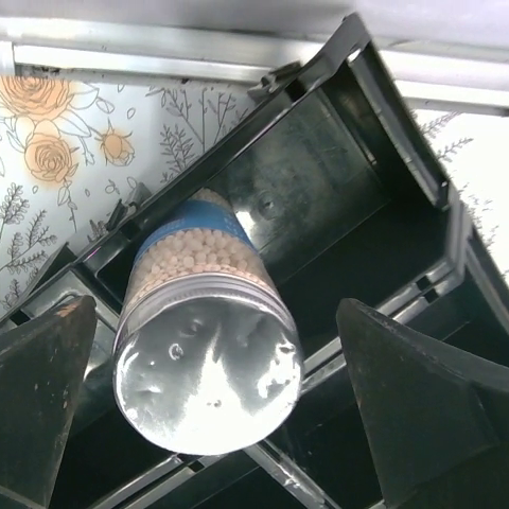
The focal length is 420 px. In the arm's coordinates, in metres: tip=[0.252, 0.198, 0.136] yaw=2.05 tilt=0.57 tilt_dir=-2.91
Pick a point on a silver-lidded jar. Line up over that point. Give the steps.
Silver-lidded jar: at (210, 363)
Going straight down, the gripper lands at: (215, 308)
Error right in the image ≈ -0.006 m
Error up in the image ≈ -0.001 m
Image right, in the arm's axes = (cos(yaw), sin(yaw)) = (cos(2.05), sin(2.05)) = (-0.461, 0.887)
Image up, in the arm's axes = (-sin(yaw), cos(yaw)) = (-0.887, -0.461)
Move = error right × image right + error up × image up = -0.006 × (-0.461, 0.887) + (-0.001) × (-0.887, -0.461) = (0.004, -0.005) m
Target = tip + move = (0.252, 0.198) + (0.004, -0.005) = (0.256, 0.193) m
Length of the move = √(0.004² + (-0.005)²) = 0.006 m
Lined up before moving (within 0.02 m)? 0.006 < 0.02, so yes
